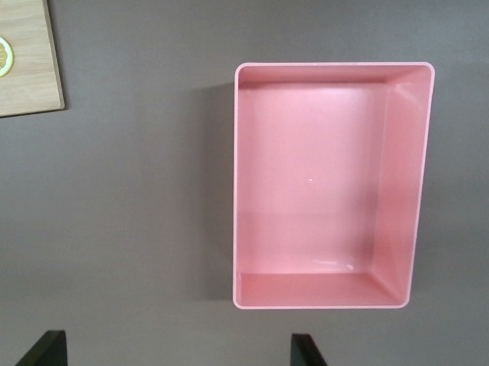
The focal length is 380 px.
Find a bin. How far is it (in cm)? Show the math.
Pixel: (333, 294)
Opposite edges: (334, 63), (334, 308)
Size in pixels = 308 − 63 = 245 px
Physical size ≈ 32.3 cm
Distance = focal length × physical size / size in pixels = 380 × 32.3 / 245 = 50.1 cm
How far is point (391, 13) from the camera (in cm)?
53.2
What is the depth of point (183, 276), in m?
0.62
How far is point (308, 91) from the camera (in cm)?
55.5
